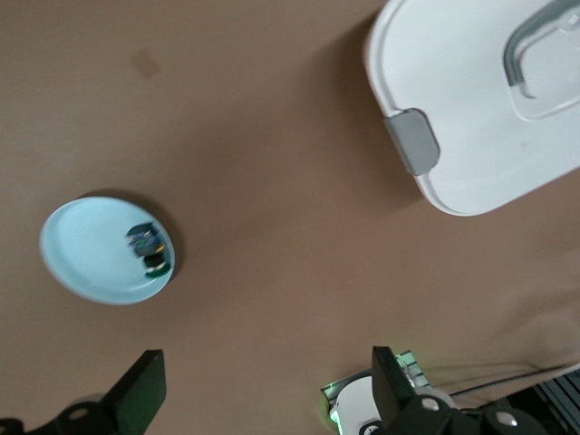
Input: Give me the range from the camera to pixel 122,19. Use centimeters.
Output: Approx. 40.0 cm.
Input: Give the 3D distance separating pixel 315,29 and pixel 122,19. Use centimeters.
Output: Approx. 22.3 cm.
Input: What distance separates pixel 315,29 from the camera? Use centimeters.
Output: Approx. 41.7 cm.
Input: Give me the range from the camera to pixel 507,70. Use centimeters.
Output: Approx. 30.5 cm.
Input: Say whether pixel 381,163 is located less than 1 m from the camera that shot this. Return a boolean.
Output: True
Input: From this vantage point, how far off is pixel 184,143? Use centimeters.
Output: Approx. 46.8 cm.
